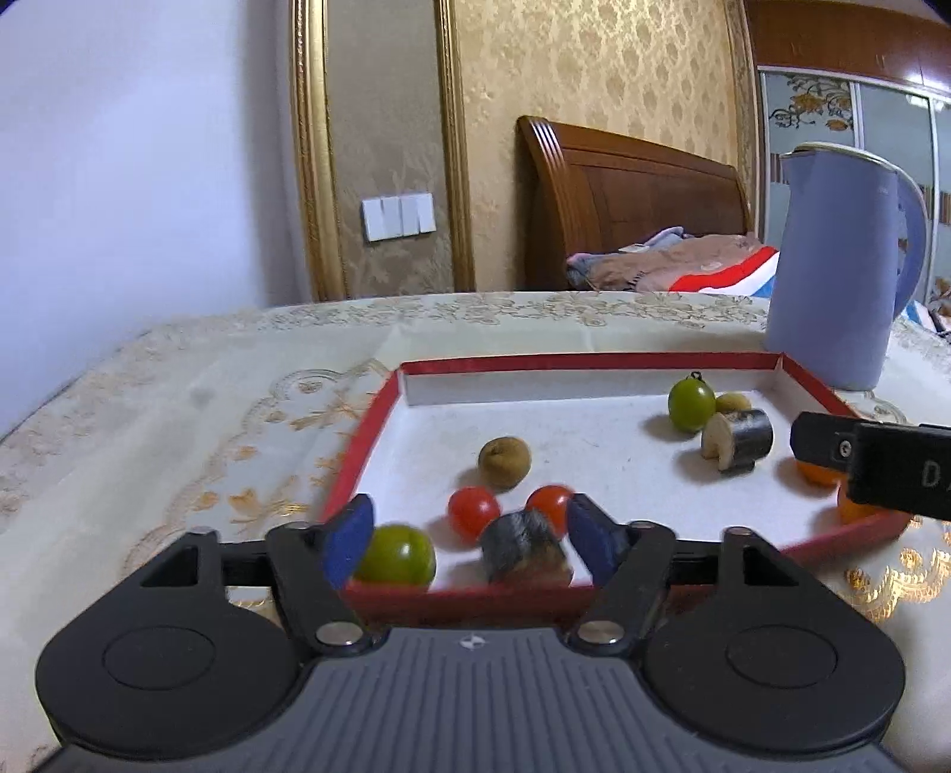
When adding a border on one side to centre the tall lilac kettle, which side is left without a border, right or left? left
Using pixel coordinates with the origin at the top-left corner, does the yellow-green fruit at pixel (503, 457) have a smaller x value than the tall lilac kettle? yes
